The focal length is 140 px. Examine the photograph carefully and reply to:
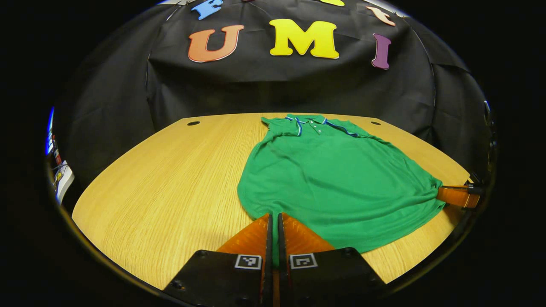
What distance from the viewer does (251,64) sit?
49.6cm

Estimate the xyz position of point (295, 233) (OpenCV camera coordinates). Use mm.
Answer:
(19, 74, 98)

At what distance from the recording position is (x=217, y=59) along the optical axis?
46.4 cm

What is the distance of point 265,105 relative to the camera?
62.4 centimetres

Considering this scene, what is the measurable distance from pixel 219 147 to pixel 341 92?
0.650 m

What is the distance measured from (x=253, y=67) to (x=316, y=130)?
1.500 ft

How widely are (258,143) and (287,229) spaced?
0.752 ft

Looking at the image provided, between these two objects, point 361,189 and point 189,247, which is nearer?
point 189,247

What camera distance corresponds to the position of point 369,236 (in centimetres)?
10.7

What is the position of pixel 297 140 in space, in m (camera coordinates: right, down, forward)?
(0.060, -0.041, 0.323)

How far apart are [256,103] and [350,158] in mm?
530

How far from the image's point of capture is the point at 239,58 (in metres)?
0.474

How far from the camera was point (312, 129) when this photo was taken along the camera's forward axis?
1.272 feet

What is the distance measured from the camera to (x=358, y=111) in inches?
24.36

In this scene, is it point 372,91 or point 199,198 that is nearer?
point 199,198

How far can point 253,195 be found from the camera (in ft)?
0.595

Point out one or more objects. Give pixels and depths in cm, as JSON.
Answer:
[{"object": "wooden table", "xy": [170, 179], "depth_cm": 19.8}, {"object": "collar", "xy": [317, 120], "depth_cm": 44.8}, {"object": "green shirt", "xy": [337, 179], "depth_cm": 20.1}]
